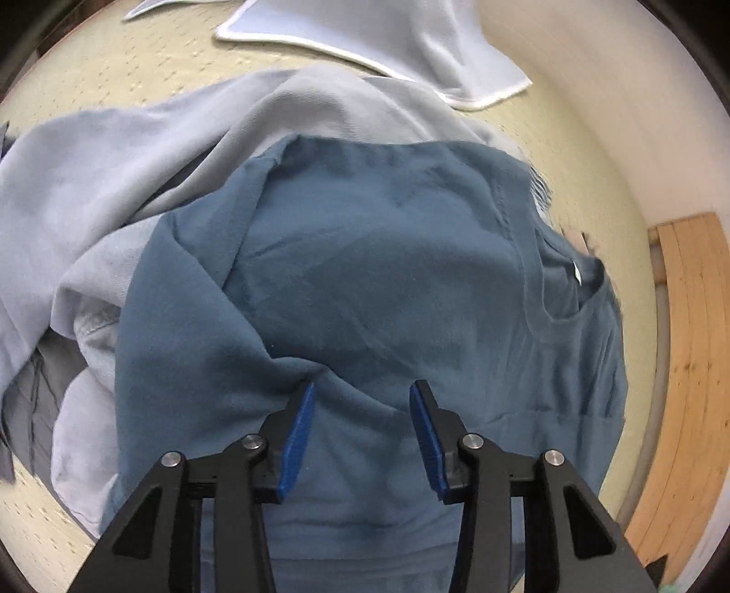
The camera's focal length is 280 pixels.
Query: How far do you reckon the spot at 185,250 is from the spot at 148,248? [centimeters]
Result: 2.1cm.
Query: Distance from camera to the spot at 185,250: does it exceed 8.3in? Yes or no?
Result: No.
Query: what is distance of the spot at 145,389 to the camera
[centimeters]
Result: 8.8cm.
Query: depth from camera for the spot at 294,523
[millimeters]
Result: 107mm.
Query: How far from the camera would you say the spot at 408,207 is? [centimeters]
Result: 12.6cm.
